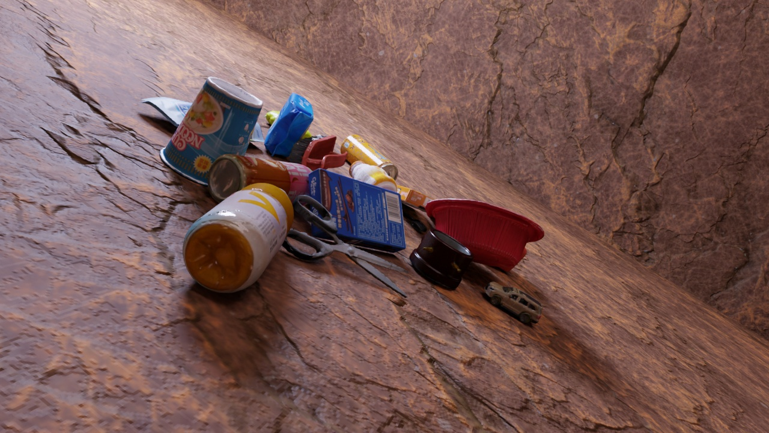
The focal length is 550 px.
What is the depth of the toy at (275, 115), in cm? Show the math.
Edges: (265, 115), (311, 133)
Physical size ≈ 9.9 cm
Apparent size = √((311 − 265)² + (133 − 115)²) = 49 px
Depth = focal length × physical size / apparent size = 550 × 9.9 / 49 = 111.1 cm
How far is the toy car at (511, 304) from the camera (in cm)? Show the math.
Edges: (486, 285), (540, 318)
Physical size ≈ 9.5 cm
Apparent size = √((540 − 486)² + (318 − 285)²) = 63 px
Depth = focal length × physical size / apparent size = 550 × 9.5 / 63 = 82.9 cm
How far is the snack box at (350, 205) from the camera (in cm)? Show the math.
Edges: (309, 195), (403, 225)
Physical size ≈ 13.2 cm
Apparent size = √((403 − 309)² + (225 − 195)²) = 99 px
Depth = focal length × physical size / apparent size = 550 × 13.2 / 99 = 73.3 cm
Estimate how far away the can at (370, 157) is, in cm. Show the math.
Edges: (344, 139), (395, 179)
Physical size ≈ 13.5 cm
Apparent size = √((395 − 344)² + (179 − 139)²) = 65 px
Depth = focal length × physical size / apparent size = 550 × 13.5 / 65 = 114.2 cm
